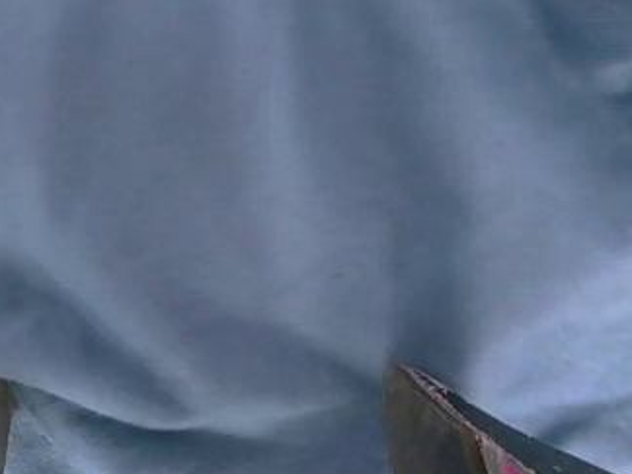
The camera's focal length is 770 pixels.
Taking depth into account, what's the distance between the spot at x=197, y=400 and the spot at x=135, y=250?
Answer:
Around 0.032 metres.
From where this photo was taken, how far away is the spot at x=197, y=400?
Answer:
About 0.145 metres.
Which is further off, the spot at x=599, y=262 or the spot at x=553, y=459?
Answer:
Looks like the spot at x=599, y=262.
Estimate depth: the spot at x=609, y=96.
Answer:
Around 0.149 metres.
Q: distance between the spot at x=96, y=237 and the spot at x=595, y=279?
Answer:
Around 0.093 metres.
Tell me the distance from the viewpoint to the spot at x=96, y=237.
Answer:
It's roughly 0.134 metres from the lens.
